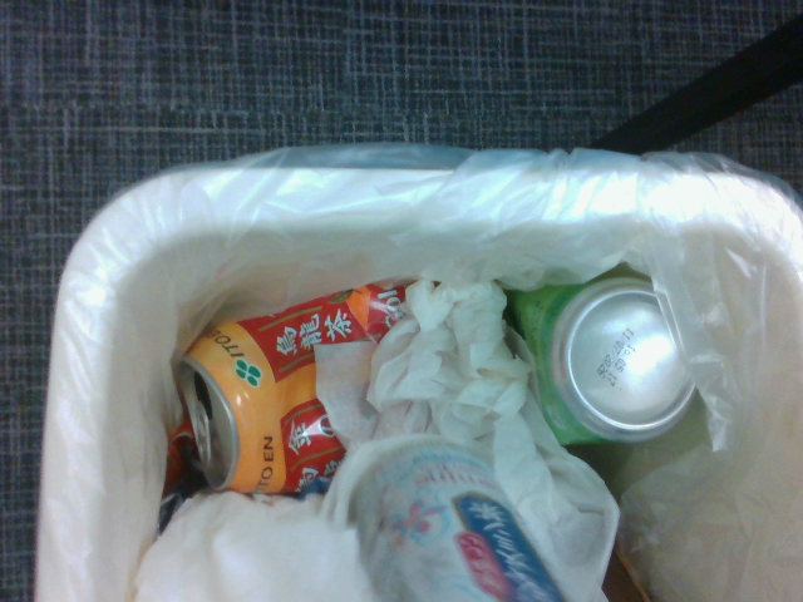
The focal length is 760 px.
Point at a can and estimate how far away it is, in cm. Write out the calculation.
Location: (611, 370)
Edges: (582, 284), (631, 440)
Span in the image = √((631 - 582)² + (440 - 284)²) = 164 px
Real span ≈ 6.4 cm
Depth = focal length · real span / span in the image = 760 · 6.4 / 164 = 29.7 cm
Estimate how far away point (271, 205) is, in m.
0.219
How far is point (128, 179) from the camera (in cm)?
62.7
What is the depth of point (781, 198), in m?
0.244
